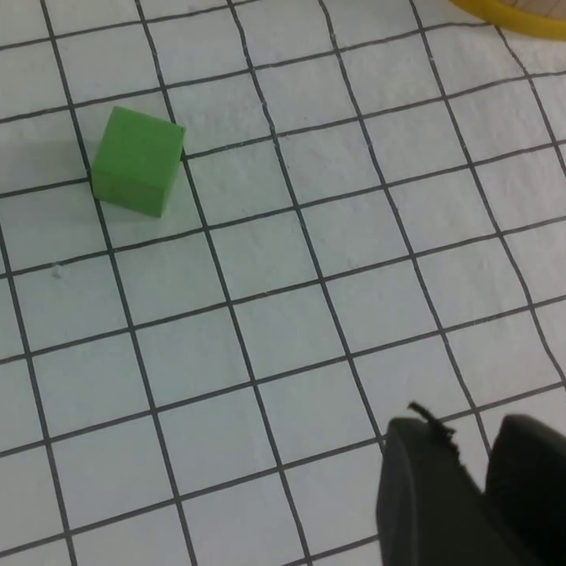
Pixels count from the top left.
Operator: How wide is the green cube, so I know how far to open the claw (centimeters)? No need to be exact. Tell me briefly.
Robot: Just about 4 cm.
